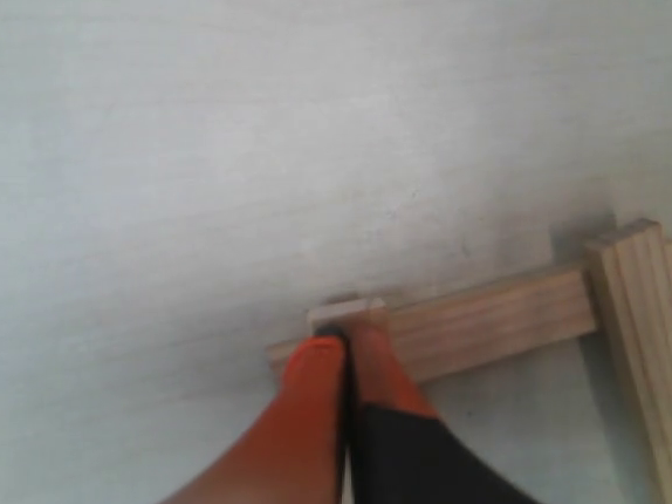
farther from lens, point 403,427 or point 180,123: point 180,123
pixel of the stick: 498,318
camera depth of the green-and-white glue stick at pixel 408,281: no green-and-white glue stick in view
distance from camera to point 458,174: 13.7 cm
